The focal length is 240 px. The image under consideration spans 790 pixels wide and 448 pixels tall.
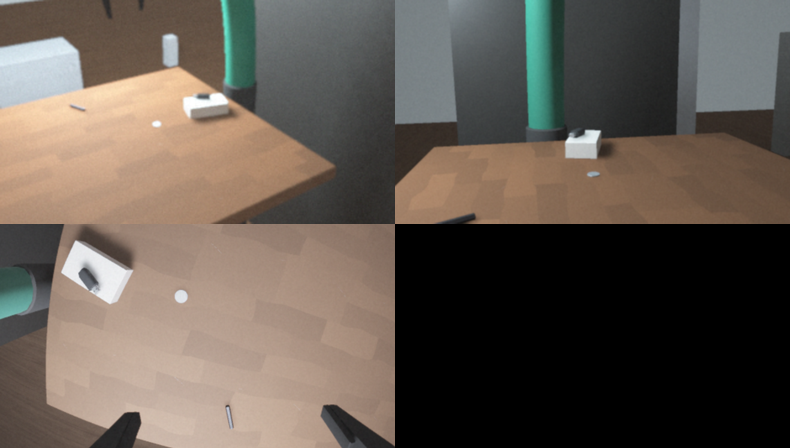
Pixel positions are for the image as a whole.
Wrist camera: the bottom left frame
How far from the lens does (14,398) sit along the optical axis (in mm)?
1284

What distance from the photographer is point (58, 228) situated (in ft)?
2.15

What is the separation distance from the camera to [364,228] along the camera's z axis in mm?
291

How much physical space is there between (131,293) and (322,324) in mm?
298

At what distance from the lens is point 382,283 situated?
1.025ft

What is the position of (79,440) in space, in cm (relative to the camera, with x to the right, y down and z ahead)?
(-77.5, 68.8, 132.8)

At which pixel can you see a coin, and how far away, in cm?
[181,296], 33.4 cm

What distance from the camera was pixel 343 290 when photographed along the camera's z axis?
0.32 meters

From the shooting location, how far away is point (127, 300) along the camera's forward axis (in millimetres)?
341

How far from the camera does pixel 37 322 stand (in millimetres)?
705

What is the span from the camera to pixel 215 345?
1.159 feet

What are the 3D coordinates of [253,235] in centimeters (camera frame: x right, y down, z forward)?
(7.9, -14.3, 30.7)

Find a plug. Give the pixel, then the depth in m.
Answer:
(88, 280), 0.293 m
